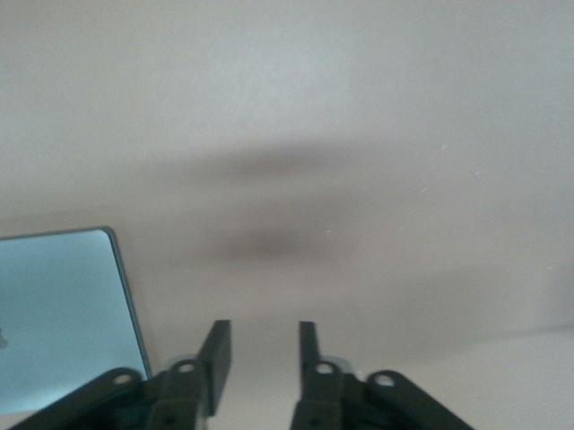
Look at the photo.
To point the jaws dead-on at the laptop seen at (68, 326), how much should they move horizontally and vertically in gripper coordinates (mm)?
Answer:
Left 234 millimetres and down 89 millimetres
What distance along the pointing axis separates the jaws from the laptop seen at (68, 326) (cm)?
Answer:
Approximately 21.4 centimetres
